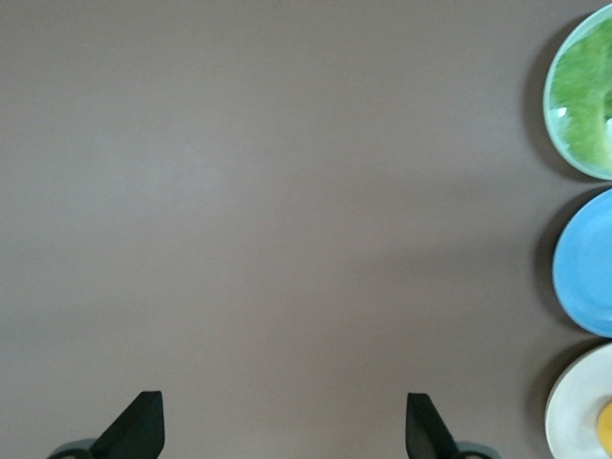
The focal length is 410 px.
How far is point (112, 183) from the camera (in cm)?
52.5
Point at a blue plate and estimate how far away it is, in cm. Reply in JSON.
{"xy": [601, 249], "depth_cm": 52.0}
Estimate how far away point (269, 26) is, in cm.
48.6
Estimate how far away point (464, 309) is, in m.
0.549
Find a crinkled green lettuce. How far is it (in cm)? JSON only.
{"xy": [599, 84], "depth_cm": 47.4}
